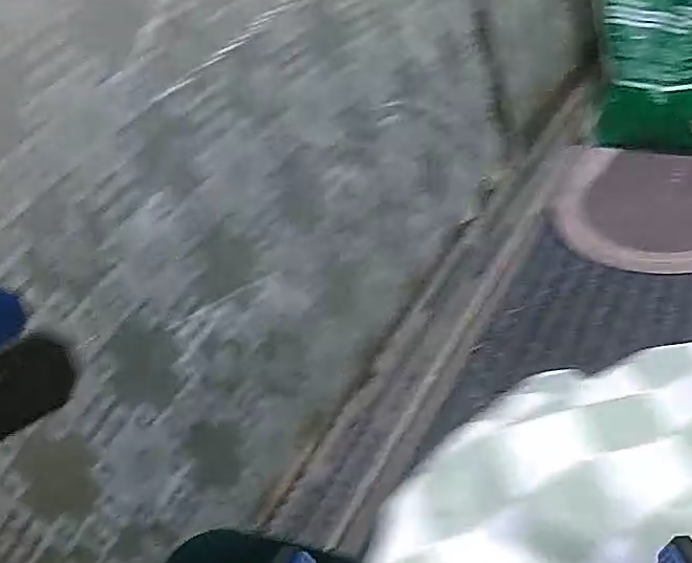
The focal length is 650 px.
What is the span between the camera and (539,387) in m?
0.279

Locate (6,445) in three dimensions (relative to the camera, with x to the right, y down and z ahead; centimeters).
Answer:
(-23.8, 9.9, 38.9)

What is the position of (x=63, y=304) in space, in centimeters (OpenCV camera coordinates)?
(-20.1, 0.9, 42.5)

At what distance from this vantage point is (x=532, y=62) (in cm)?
108.3

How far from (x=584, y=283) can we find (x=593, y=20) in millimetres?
770

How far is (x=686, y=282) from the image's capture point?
844mm

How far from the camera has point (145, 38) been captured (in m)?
0.450

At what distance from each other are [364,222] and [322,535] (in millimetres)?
340

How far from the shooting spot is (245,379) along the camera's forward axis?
0.578 meters

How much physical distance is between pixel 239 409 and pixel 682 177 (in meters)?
0.897

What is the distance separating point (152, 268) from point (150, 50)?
0.546ft

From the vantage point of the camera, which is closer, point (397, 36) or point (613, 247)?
point (397, 36)

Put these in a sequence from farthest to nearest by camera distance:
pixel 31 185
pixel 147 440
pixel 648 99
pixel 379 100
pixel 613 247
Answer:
1. pixel 648 99
2. pixel 613 247
3. pixel 379 100
4. pixel 147 440
5. pixel 31 185

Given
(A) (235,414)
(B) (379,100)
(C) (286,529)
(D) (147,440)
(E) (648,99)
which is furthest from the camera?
(E) (648,99)

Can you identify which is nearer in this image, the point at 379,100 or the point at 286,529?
the point at 286,529

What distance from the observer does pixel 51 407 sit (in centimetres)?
13.5

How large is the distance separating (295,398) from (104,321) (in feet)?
0.784

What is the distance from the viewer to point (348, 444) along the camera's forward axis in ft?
2.284

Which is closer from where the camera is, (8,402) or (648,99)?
(8,402)

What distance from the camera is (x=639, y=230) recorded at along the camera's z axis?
96.9 centimetres

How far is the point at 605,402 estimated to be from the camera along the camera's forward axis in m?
0.217

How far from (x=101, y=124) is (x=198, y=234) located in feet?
0.421

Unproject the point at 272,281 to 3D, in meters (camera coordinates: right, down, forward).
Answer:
(-0.068, -0.001, 0.594)
